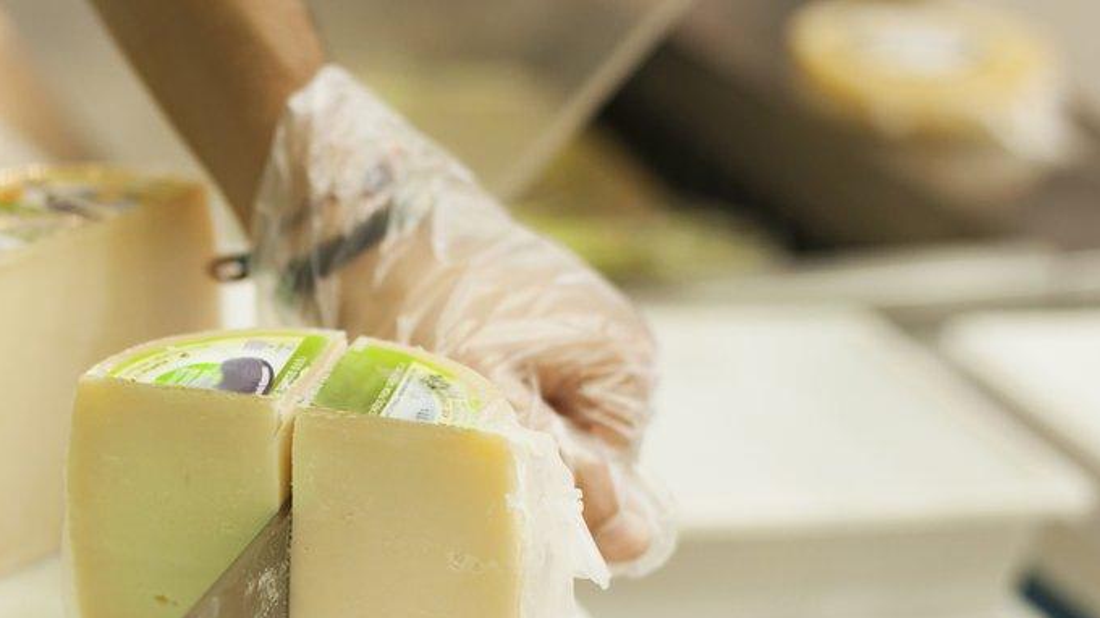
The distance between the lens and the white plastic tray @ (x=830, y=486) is 102.8cm.
